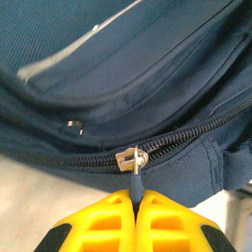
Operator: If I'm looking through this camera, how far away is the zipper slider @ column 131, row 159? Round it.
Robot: 3 inches
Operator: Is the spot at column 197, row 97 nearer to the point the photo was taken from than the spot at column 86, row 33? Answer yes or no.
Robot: yes
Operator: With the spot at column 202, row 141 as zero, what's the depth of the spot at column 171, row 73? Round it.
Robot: 1 inch
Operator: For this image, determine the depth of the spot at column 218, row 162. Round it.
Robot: 4 inches
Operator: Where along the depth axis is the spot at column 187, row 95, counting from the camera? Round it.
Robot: 5 inches
